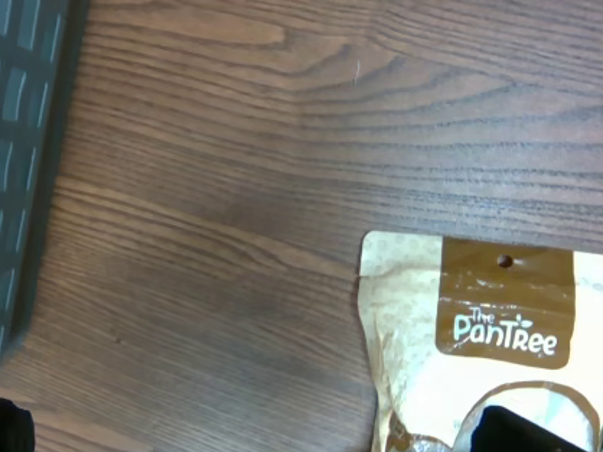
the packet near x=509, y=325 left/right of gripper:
right
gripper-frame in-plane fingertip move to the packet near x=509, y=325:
right by 14 cm; down by 7 cm
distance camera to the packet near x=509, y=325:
25 cm
